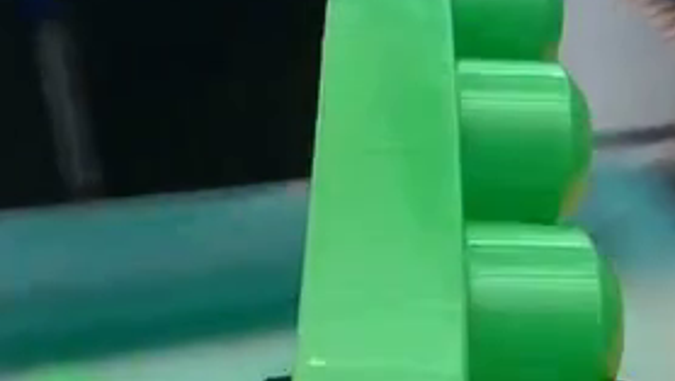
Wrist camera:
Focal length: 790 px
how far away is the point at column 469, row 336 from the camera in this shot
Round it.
Its depth is about 9 centimetres.
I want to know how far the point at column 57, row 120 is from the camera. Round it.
It's 134 centimetres away.
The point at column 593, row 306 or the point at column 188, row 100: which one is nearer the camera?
Closer: the point at column 593, row 306
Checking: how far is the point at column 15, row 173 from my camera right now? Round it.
Roughly 139 centimetres from the viewpoint.
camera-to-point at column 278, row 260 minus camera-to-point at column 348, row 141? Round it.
That's about 18 centimetres.
